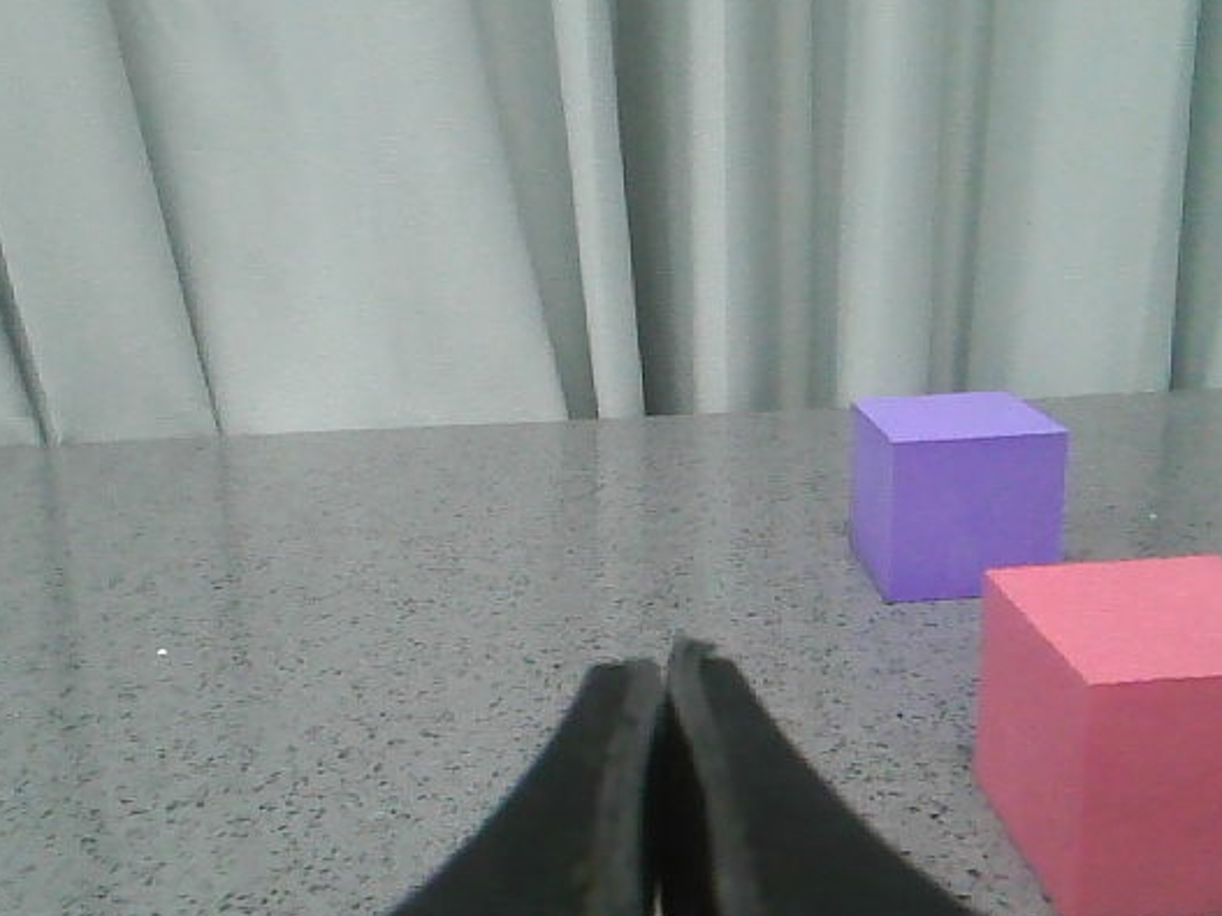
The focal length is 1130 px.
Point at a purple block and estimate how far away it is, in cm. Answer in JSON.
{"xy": [958, 474], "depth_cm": 38.8}
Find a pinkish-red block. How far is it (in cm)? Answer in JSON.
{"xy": [1174, 720], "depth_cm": 22.8}
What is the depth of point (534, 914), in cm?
7.0
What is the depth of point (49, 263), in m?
0.61
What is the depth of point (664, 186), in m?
0.64
